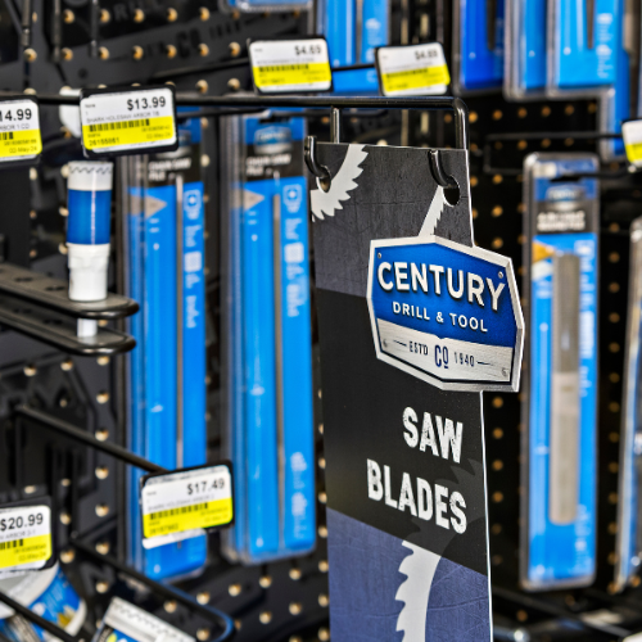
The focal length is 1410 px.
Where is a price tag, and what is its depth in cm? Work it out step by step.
Location: (129, 121)
Edge pixels: (82, 125), (175, 118)
Span in pixels = sqrt((175 - 82)^2 + (125 - 118)^2) = 93 px
Real span ≈ 4.7 cm
Distance from the camera = focal length * real span / span in pixels = 1410 * 4.7 / 93 = 71.3 cm
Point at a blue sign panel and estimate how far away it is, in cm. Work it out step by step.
Location: (446, 312)
Edge pixels: (371, 247), (518, 378)
Span in pixels = sqrt((518 - 371)^2 + (378 - 247)^2) = 197 px
Real span ≈ 8.4 cm
Distance from the camera = focal length * real span / span in pixels = 1410 * 8.4 / 197 = 60.1 cm
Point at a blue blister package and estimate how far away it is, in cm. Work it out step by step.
Location: (166, 335)
Edge pixels: (162, 578), (181, 123)
Span in pixels = sqrt((181 - 162)^2 + (578 - 123)^2) = 455 px
Real span ≈ 30.1 cm
Distance from the camera = focal length * real span / span in pixels = 1410 * 30.1 / 455 = 93.3 cm
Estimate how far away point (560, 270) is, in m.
1.104
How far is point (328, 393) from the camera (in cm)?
68.5
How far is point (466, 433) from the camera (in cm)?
60.3
